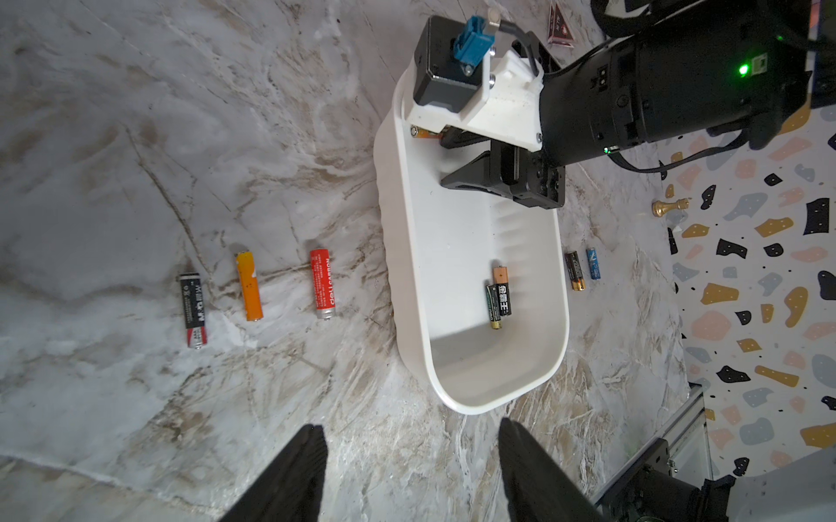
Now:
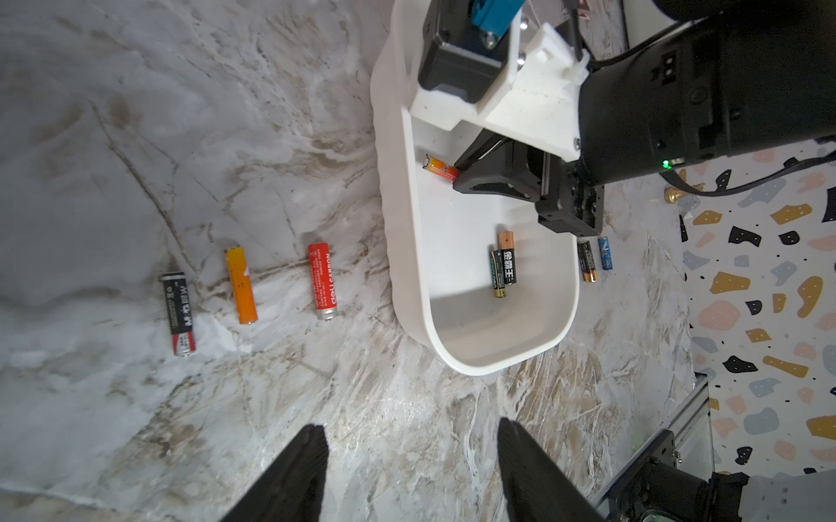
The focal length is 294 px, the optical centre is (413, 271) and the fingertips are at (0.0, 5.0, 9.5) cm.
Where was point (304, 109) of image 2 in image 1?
[308, 130]
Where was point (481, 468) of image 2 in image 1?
[472, 467]
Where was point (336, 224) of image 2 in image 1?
[336, 232]
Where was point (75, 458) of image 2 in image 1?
[97, 438]
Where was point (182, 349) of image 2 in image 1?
[195, 342]
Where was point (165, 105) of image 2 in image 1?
[187, 127]
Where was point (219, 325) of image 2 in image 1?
[228, 322]
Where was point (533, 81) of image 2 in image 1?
[502, 91]
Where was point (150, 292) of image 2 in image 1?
[168, 290]
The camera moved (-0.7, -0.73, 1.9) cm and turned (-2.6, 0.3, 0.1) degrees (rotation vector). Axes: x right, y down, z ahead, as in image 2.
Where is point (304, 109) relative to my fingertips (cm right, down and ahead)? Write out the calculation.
Same point in image 1: (308, 130)
Lens distortion: small
Without the rotation = (308, 130) rotated by (2.6, -0.3, -0.1) degrees = (304, 113)
Parallax in y = 113 - 109 = 4 px, too small to triangulate
Depth by eye ~ 20.4 cm
Right of the camera ~ -7.6 cm
Down from the camera ~ -10.6 cm
Offset = (right, down, depth) - fingertips = (-7.6, -10.6, 20.4) - (0.0, 5.0, 9.5) = (-7.6, -15.6, 10.9) cm
Between the fingers? no
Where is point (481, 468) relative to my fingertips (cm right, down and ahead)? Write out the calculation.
Same point in image 1: (472, 467)
Lens distortion: small
Without the rotation = (472, 467) rotated by (2.6, -0.3, -0.1) degrees = (469, 448)
Parallax in y = 448 - 468 = -20 px
Pixels from centre = 448 - 271 = 177 px
Depth = (focal length * move down - pixels from centre * move ahead) / parallax = (294 * (-0.73) - 177 * 1.9) / (-20) = (-214.62 - 336.3) / (-20) = -550.92 / (-20) = 27.5 cm
Right of the camera ~ 6.4 cm
Down from the camera ~ 17.2 cm
Offset = (right, down, depth) - fingertips = (6.4, 17.2, 27.5) - (0.0, 5.0, 9.5) = (6.4, 12.2, 18.0) cm
Between the fingers? no
